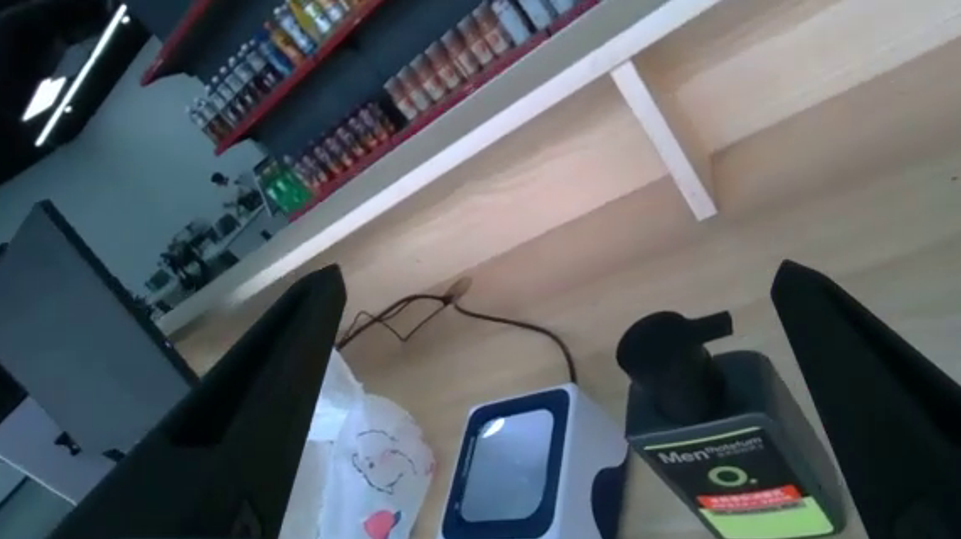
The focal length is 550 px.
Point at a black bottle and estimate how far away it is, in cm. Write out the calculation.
Pixel: (720, 432)
Opposite edges: (661, 476), (790, 393)
Size in the image = sqrt((790 - 661)^2 + (476 - 393)^2) = 153 px
Actual size: about 6.4 cm
Distance = focal length * actual size / size in the image = 550 * 6.4 / 153 = 23.0 cm
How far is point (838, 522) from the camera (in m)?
0.237
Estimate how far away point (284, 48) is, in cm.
202.2
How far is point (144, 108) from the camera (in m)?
4.703
